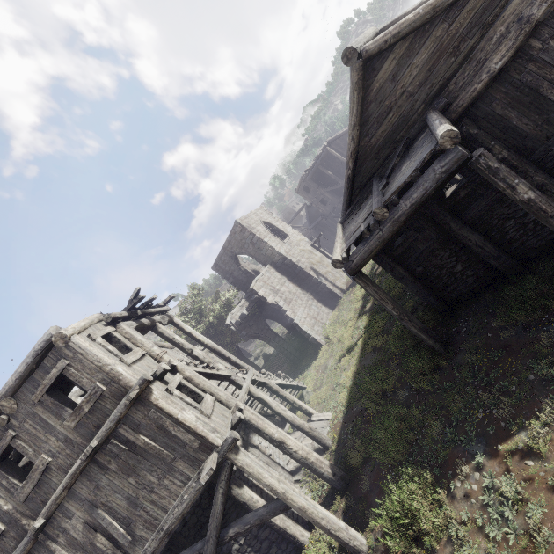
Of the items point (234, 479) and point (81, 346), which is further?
point (234, 479)

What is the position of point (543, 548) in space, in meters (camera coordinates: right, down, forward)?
(4.23, 4.31, 4.47)

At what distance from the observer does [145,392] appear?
25.3 feet

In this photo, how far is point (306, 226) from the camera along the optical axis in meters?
48.7

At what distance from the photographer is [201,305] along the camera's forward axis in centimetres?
2527

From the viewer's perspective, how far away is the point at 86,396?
762cm

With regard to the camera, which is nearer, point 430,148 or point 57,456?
point 430,148

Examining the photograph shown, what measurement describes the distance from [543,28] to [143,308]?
14700mm

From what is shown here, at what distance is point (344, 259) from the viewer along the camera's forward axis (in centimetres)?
922

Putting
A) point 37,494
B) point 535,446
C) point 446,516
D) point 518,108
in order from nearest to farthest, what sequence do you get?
point 535,446
point 446,516
point 518,108
point 37,494

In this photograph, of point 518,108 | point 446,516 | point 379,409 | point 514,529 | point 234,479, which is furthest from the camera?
point 379,409

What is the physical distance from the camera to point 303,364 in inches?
838

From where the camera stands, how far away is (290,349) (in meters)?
23.1

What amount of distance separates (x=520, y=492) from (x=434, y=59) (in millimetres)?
9821

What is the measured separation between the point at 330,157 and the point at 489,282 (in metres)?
31.1

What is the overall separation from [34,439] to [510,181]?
44.3 ft

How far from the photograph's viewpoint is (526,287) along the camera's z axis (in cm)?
757

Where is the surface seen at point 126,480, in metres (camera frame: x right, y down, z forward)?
(-4.04, 5.46, 7.55)

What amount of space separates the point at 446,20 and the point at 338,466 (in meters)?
13.8

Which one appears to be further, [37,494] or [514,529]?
[37,494]

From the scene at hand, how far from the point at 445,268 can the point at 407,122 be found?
16.8 ft

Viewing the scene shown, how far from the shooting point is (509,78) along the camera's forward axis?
272 inches

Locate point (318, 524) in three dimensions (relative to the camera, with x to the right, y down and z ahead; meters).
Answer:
(1.09, 6.43, 7.31)
